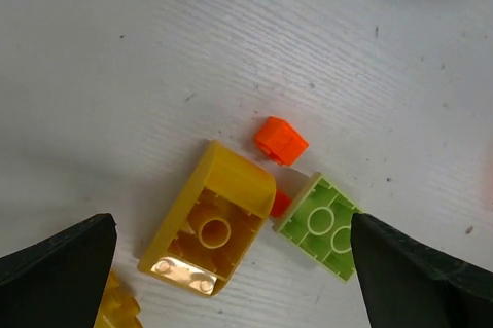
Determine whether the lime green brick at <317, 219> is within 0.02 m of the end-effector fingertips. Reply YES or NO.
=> NO
